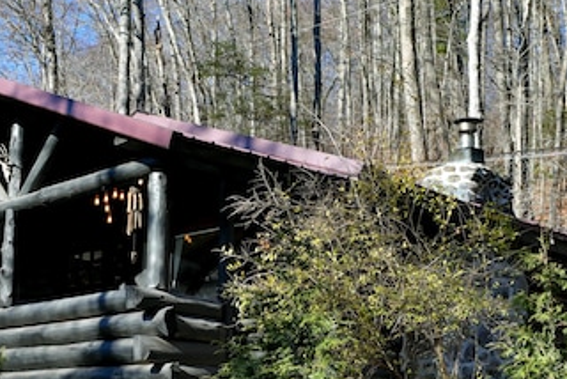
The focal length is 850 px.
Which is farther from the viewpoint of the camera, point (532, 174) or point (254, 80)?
point (254, 80)

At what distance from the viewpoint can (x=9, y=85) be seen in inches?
406

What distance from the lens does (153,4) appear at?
28.7 m

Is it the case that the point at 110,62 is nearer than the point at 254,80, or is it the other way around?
the point at 254,80

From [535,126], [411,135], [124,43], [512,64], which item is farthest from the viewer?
[535,126]

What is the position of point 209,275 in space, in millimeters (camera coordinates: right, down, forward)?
(-1069, 1247, 12294)

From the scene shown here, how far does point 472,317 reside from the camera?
760cm

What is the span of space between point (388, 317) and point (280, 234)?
4.18 ft

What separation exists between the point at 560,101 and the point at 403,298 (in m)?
17.4

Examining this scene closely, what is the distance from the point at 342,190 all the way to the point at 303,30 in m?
22.8

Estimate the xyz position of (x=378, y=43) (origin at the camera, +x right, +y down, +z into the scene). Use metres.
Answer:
(2.62, -4.07, 24.47)

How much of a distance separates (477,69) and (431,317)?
7.87 meters

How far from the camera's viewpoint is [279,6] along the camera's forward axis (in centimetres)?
2679

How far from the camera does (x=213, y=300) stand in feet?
33.2

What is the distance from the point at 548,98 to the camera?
2822cm

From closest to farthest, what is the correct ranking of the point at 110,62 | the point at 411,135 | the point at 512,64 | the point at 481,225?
the point at 481,225 < the point at 411,135 < the point at 512,64 < the point at 110,62

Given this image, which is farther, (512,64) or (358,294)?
(512,64)

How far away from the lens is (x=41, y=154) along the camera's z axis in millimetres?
10159

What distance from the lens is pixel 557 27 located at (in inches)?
1137

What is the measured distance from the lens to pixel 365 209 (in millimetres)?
7595

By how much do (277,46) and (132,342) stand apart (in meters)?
17.2

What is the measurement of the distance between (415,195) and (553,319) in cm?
300

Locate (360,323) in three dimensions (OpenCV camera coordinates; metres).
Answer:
(0.66, 1.16, 7.39)
